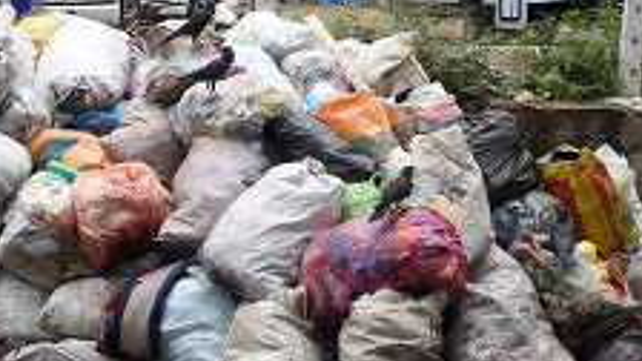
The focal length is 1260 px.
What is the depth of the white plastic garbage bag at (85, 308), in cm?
518.0
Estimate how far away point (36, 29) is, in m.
7.18
